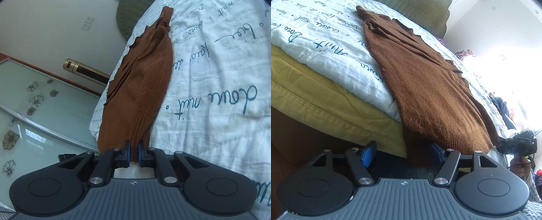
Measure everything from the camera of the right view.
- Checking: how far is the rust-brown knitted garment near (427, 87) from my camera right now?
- 8.1 in.
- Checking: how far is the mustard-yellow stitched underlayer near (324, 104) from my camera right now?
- 4.5 in.
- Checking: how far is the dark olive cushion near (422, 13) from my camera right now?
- 54.6 in.
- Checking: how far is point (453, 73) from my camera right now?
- 16.4 in.
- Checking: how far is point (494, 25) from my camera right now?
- 65.2 in.
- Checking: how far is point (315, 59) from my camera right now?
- 4.0 in.
